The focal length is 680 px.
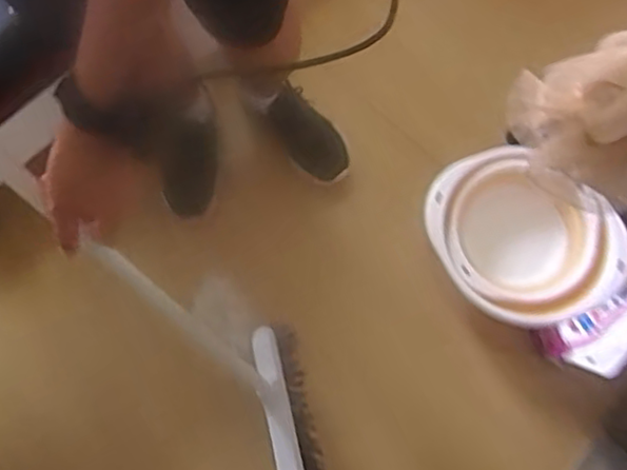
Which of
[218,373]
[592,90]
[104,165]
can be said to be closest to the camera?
[104,165]

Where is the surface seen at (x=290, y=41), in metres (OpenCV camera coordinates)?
(-0.032, -0.267, 0.899)

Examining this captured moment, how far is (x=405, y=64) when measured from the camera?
4.333 ft

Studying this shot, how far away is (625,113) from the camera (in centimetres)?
63.4

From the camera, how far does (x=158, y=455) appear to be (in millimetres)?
1165

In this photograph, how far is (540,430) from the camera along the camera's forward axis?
114.7cm

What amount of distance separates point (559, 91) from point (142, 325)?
81.9 centimetres

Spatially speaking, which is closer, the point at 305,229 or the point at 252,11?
the point at 252,11

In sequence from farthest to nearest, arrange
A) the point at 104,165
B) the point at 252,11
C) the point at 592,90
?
1. the point at 252,11
2. the point at 592,90
3. the point at 104,165

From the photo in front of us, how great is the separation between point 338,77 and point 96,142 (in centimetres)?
83.6

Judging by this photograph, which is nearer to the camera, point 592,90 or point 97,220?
point 97,220

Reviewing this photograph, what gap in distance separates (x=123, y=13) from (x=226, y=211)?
817mm

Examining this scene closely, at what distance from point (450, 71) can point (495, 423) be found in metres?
0.65

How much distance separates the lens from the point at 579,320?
1.09m

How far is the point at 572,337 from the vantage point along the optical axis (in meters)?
1.07

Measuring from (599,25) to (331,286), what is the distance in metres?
0.84

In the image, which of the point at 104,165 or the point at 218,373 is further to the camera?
the point at 218,373

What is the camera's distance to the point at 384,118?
4.284ft

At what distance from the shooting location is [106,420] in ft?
3.86

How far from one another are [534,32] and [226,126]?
685 millimetres

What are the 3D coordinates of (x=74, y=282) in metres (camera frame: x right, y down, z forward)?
(-0.434, 0.079, 1.234)

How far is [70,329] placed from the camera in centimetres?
122.0

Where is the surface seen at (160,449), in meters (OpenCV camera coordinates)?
(-0.255, 0.346, 1.167)
